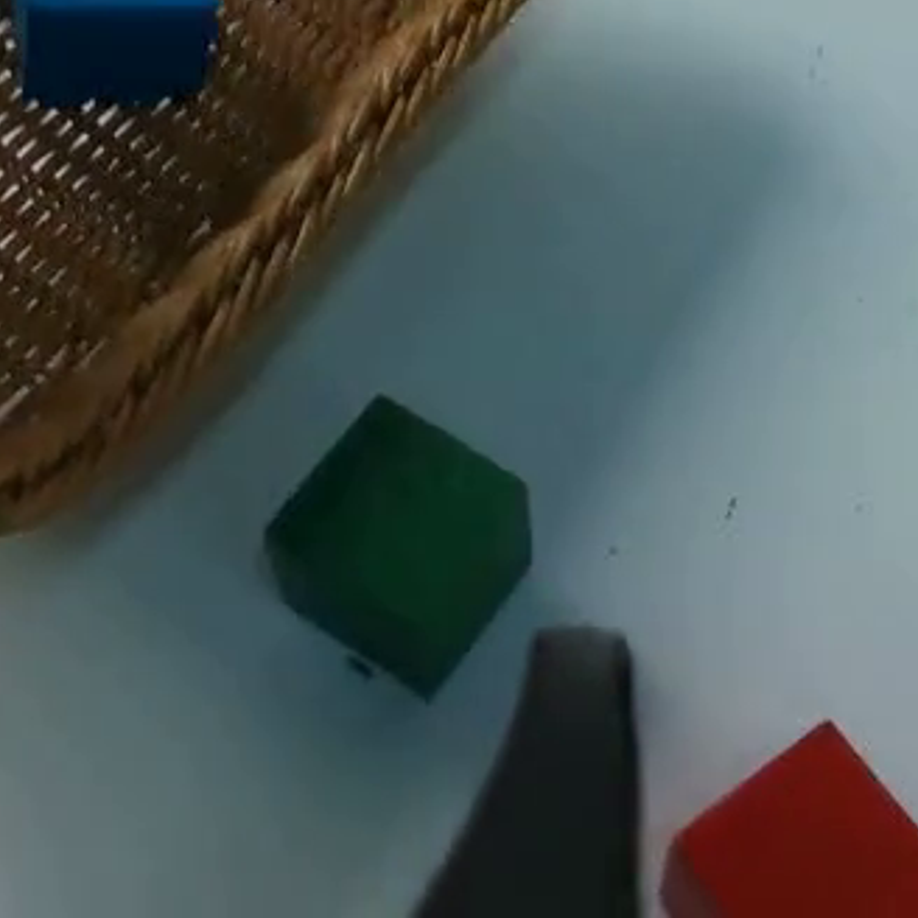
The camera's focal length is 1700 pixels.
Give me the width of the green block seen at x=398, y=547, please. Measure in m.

0.062 metres

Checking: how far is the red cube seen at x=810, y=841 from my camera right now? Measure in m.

0.385 metres

